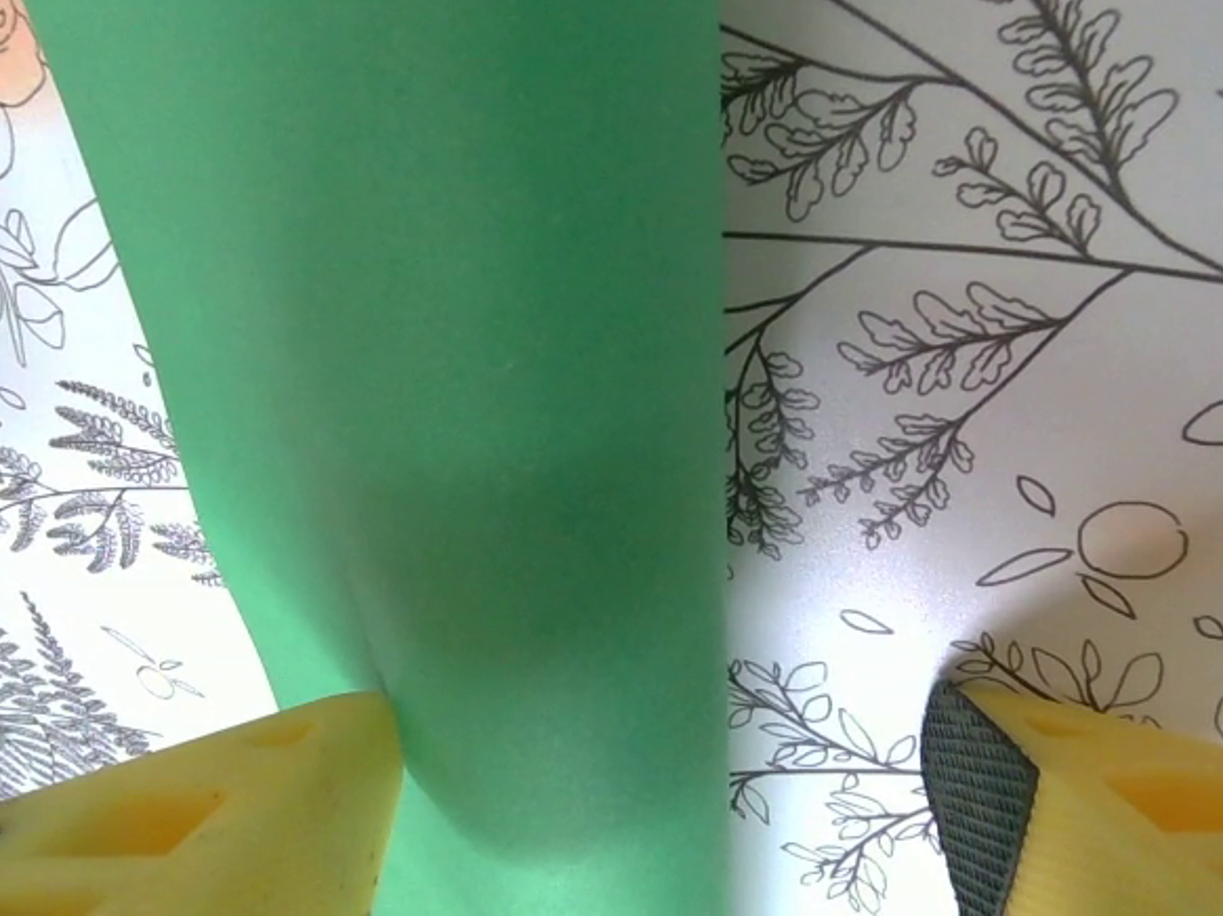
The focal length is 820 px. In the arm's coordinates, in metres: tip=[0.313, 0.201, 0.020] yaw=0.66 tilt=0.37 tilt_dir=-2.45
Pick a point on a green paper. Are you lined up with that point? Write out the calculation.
Green paper: at (402, 143)
Spot straight below the gripper: (668, 723)
Offset right in the image ≈ -0.020 m
Offset up in the image ≈ 0.064 m
Image right, in the arm's axes = (cos(yaw), sin(yaw)) = (cos(0.66), sin(0.66)) = (0.790, 0.613)
Image up, in the arm's axes = (-sin(yaw), cos(yaw)) = (-0.613, 0.790)
Move = offset right * image right + offset up * image up = -0.020 * (0.790, 0.613) + 0.064 * (-0.613, 0.790) = (-0.055, 0.038) m
New position = tip + move = (0.313, 0.201) + (-0.055, 0.038) = (0.258, 0.239) m
Distance to move = sqrt((-0.055)^2 + 0.038^2) = 0.067 m
Lined up (within 0.02 m)? 0.067 >= 0.02, so no
